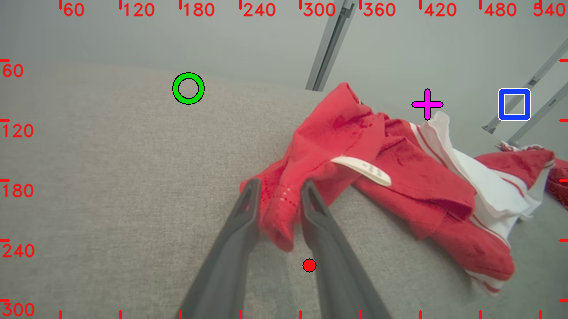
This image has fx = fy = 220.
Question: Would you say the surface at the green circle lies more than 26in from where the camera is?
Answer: No.

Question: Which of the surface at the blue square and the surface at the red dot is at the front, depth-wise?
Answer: surface at the red dot

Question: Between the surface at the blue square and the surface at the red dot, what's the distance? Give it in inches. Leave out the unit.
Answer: 56.1

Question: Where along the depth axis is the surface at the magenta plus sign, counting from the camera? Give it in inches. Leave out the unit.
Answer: 35.0

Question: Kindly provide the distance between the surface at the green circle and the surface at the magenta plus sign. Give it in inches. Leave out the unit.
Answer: 37.6

